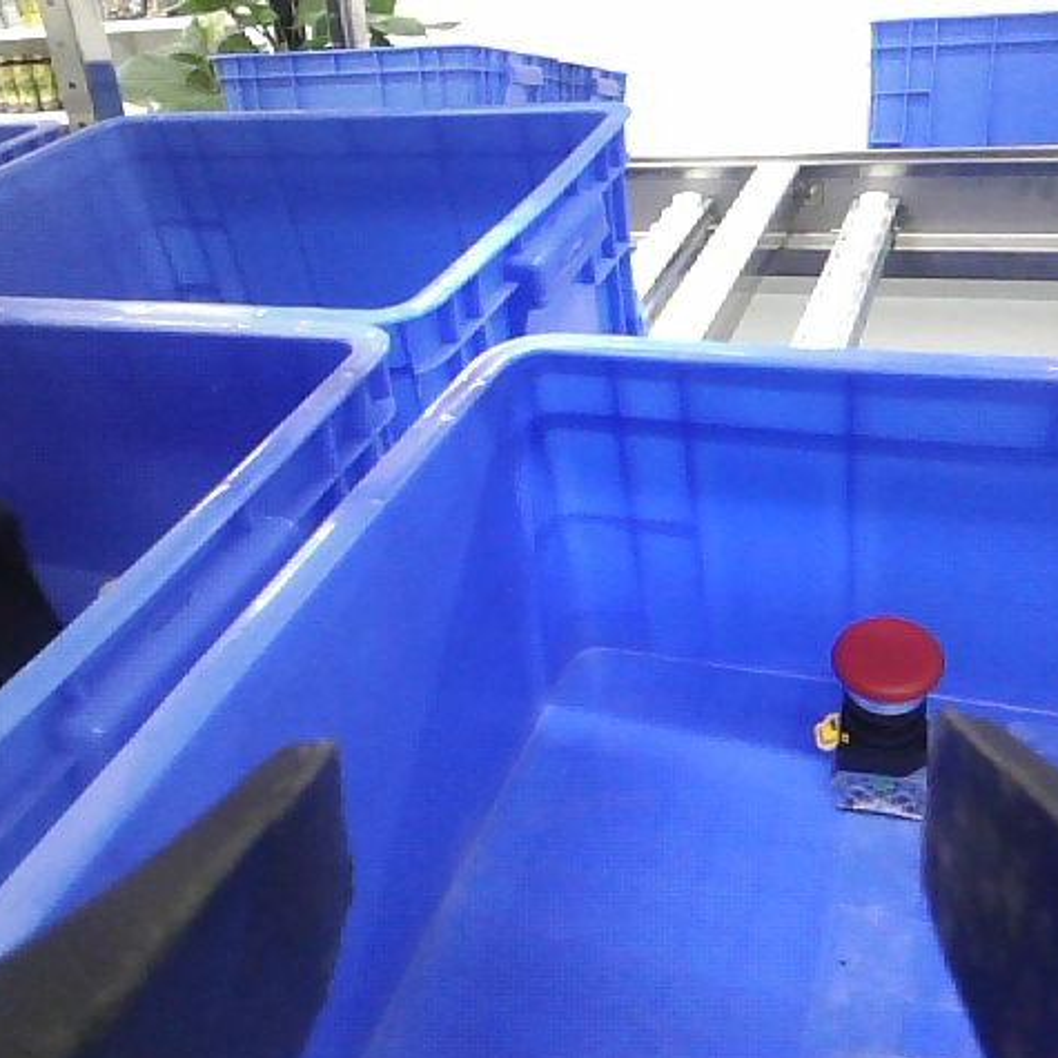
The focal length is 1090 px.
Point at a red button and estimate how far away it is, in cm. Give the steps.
Position in the image: (889, 658)
Edges: (831, 659), (943, 659)
Span in the image = 943 - 831 = 112 px
Physical span ≈ 3.7 cm
Distance = focal length × physical span / span in the image = 1090 × 3.7 / 112 = 36.0 cm
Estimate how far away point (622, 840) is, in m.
0.42
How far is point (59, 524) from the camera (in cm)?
58.1
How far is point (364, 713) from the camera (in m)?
0.34
